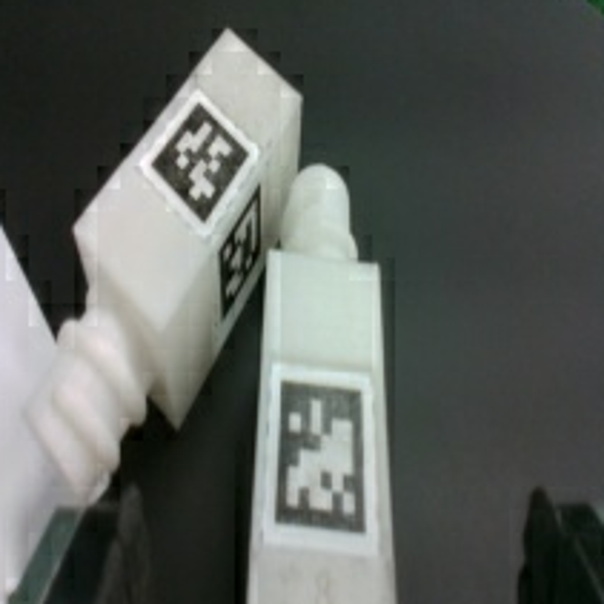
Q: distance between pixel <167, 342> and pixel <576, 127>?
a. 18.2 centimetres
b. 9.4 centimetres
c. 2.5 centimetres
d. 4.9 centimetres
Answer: a
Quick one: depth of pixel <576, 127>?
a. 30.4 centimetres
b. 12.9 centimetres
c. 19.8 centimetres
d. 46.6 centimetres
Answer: c
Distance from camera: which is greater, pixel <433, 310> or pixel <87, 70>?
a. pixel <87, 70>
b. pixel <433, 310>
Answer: a
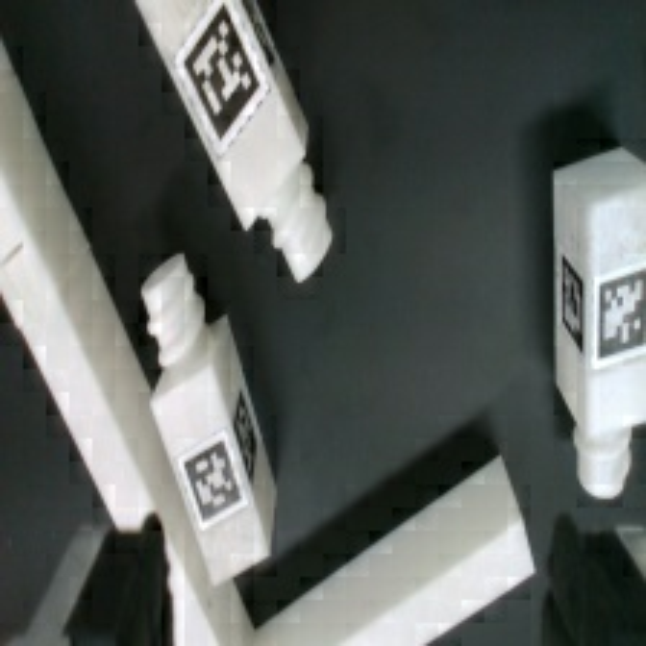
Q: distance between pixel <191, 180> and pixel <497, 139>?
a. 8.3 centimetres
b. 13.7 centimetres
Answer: b
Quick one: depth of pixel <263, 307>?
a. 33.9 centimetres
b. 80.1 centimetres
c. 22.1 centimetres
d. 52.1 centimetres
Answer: c
